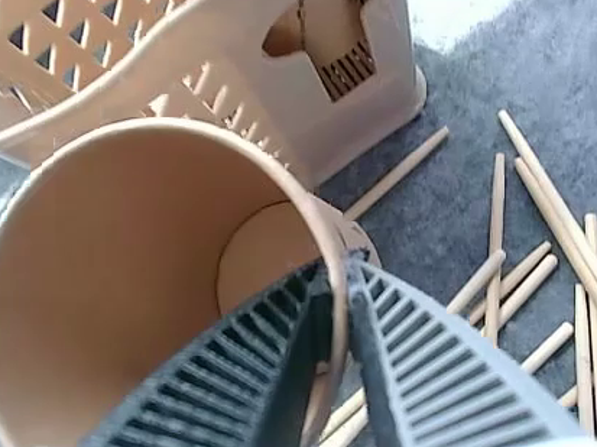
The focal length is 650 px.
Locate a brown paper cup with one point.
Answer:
(130, 277)

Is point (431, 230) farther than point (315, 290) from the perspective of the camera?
Yes

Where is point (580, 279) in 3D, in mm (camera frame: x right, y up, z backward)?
(122, -25, -277)

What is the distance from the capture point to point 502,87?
0.31 metres

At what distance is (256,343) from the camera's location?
0.11 meters

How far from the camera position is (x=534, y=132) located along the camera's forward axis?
0.30 metres

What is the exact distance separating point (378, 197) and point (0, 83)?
0.16 m

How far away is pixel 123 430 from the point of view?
8.9 centimetres

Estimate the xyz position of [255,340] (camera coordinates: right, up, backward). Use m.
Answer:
(-0.007, -0.019, -0.110)

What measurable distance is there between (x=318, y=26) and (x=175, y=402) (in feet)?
0.52

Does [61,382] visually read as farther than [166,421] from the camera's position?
Yes

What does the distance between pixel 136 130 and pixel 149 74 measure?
0.141 feet

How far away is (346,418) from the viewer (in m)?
0.29

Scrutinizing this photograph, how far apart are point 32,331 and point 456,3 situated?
25.4 centimetres

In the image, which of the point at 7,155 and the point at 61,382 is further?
the point at 7,155

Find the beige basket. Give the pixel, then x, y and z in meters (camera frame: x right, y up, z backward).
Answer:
(65, 45), at (-0.089, 0.068, -0.254)

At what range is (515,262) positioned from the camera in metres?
0.29

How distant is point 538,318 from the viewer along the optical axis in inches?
11.02

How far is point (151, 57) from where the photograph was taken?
0.587 ft
